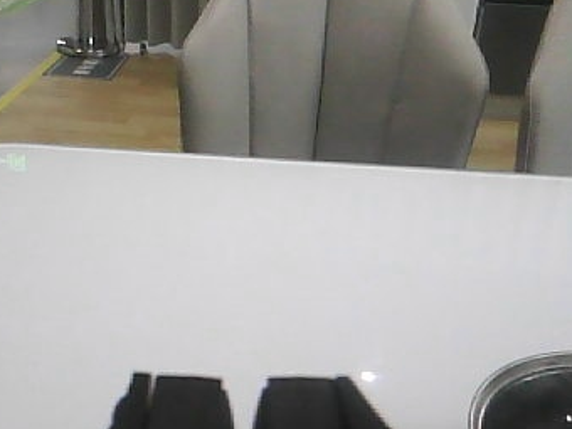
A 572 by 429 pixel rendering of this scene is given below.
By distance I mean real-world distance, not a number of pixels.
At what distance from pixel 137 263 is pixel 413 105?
75.9cm

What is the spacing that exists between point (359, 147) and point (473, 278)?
70.7cm

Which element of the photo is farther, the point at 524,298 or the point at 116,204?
the point at 116,204

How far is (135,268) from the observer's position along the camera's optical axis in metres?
0.690

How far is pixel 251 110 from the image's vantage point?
4.497 feet

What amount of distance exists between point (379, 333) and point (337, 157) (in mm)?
813

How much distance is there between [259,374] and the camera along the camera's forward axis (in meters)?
0.571

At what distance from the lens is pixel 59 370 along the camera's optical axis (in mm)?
555

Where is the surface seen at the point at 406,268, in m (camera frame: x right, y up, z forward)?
(0.105, -0.047, 0.725)

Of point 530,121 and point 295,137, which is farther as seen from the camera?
point 295,137

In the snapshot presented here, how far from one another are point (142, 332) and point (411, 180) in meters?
0.402

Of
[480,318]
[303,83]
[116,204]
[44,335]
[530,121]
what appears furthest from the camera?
[303,83]

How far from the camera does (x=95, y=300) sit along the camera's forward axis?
64.0 centimetres

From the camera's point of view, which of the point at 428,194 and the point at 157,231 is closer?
the point at 157,231

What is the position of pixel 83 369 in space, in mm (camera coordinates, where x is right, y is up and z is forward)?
(-139, -107, 560)

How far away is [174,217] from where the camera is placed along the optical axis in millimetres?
782

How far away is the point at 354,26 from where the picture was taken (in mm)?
1371

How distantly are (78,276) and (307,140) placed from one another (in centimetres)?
79.4

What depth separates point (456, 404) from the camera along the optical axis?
0.556 m

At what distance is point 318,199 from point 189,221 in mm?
142

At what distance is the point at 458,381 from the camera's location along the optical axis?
0.581 m

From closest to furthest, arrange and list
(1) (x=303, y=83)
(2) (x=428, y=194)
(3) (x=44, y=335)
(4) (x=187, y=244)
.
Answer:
(3) (x=44, y=335) → (4) (x=187, y=244) → (2) (x=428, y=194) → (1) (x=303, y=83)

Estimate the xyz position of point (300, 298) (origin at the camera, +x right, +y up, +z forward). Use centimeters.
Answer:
(1.2, -6.8, 66.6)
